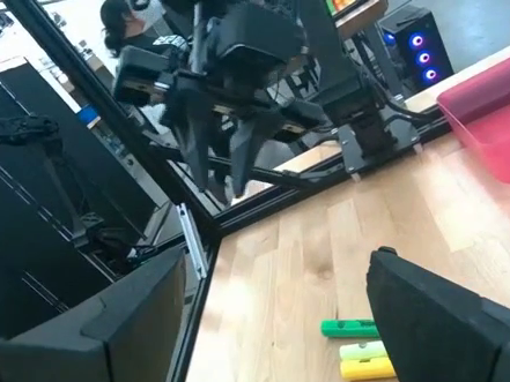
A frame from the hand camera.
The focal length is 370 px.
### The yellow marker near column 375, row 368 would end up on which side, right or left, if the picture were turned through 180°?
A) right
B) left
B)

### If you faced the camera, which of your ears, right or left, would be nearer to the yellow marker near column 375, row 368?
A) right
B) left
B)

